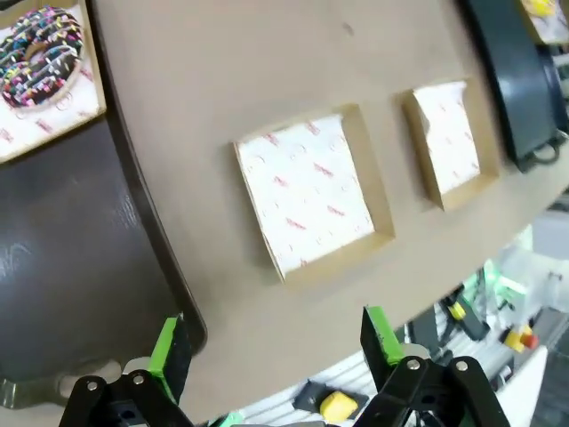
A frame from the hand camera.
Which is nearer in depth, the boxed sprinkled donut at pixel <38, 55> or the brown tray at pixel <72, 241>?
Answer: the boxed sprinkled donut
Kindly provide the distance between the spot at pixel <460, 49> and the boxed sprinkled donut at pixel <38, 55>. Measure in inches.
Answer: 20.0 inches
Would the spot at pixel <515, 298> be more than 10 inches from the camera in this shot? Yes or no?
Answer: yes
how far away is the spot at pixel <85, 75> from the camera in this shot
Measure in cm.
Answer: 21.2 centimeters
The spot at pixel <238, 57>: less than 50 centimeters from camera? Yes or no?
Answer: yes
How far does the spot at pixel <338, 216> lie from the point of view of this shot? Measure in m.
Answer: 0.331 meters
